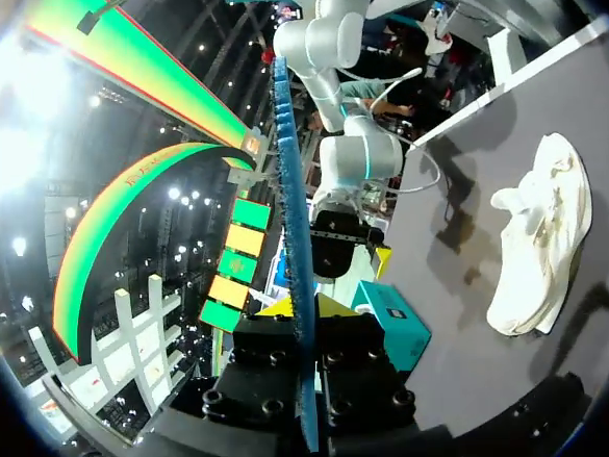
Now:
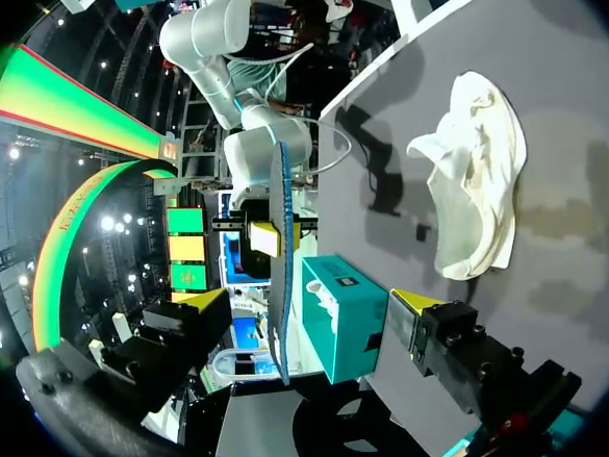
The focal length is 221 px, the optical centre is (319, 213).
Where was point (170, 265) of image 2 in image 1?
[223, 250]
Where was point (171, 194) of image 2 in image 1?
[244, 185]
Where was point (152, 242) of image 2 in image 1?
[212, 223]
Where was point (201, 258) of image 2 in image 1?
[256, 253]
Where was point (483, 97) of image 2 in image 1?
[564, 160]
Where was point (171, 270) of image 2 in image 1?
[222, 254]
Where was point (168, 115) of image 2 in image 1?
[258, 110]
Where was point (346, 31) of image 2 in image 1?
[443, 67]
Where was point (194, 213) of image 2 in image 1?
[262, 210]
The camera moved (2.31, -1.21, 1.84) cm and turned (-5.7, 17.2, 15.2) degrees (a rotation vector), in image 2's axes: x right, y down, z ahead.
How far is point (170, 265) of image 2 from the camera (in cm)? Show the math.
Same point in image 1: (223, 250)
Lens distortion: too large to triangulate
Estimated depth ≈ 591.0 cm
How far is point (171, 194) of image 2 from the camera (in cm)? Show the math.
Same point in image 1: (244, 185)
Lens distortion: too large to triangulate
Estimated depth ≈ 557.1 cm
